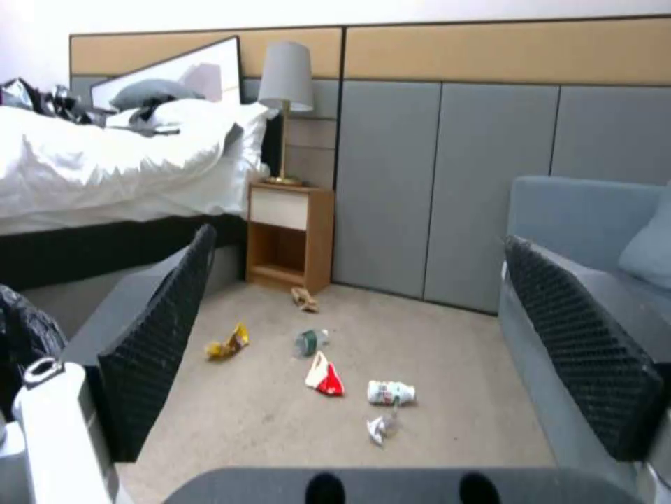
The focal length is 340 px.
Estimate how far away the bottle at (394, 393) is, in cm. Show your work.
Real span ≈ 14.4 cm
Endpoints: (367, 392), (415, 394)
Apparent span = √((415 − 367)² + (394 − 392)²) = 48 px
Distance = focal length × real span ÷ apparent span = 340 × 14.4 ÷ 48 = 102.0 cm
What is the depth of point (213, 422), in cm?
85.5
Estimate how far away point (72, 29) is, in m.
2.601
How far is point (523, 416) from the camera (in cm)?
100.5
